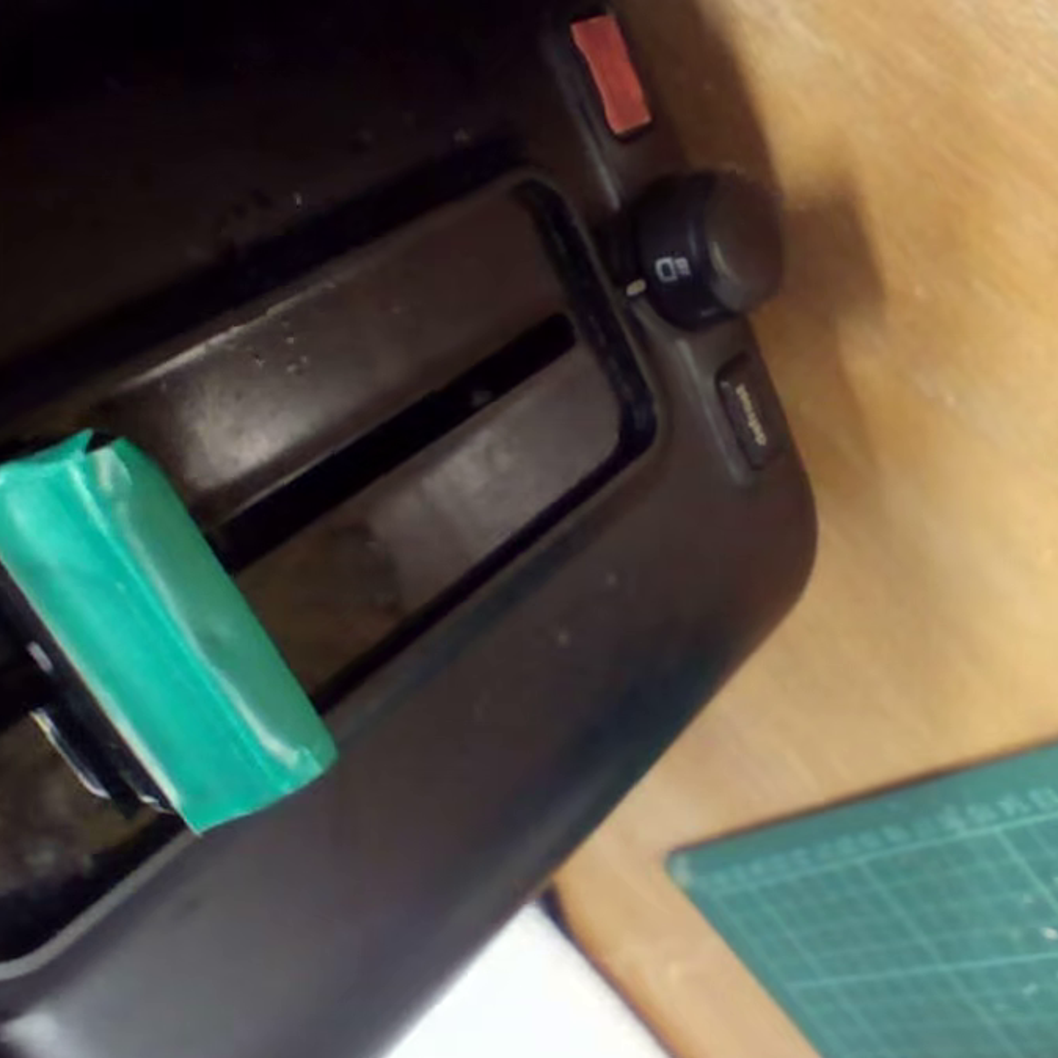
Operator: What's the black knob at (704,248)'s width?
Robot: Measured across, the black knob at (704,248) comes to 3.8 centimeters.
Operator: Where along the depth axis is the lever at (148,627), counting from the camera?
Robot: The distance from the camera to the lever at (148,627) is 16.6 centimeters.
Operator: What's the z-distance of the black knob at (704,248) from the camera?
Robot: The depth of the black knob at (704,248) is 27.3 centimeters.
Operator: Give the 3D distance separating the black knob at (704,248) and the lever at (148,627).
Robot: The lever at (148,627) lies at a distance from the black knob at (704,248) of about 15.7 centimeters.
